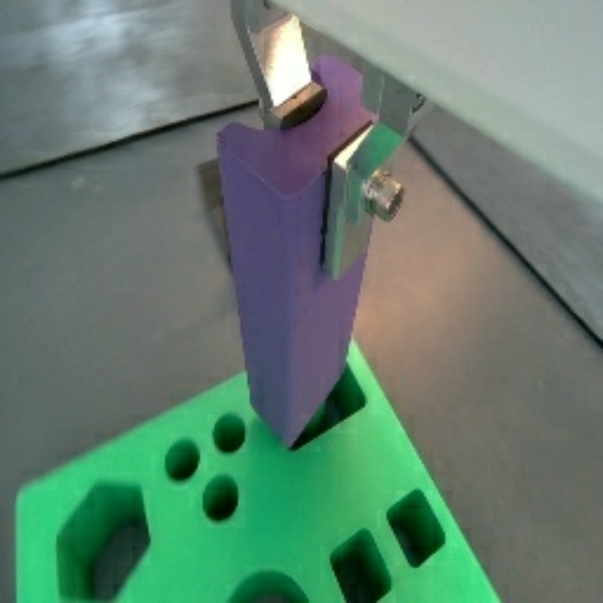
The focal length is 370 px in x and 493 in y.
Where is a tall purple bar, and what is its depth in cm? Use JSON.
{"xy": [295, 321], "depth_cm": 15.2}
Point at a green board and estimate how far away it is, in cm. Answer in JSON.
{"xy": [203, 502], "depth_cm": 22.0}
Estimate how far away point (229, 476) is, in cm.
22.7
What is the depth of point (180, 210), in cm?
42.5
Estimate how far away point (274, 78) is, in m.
0.119
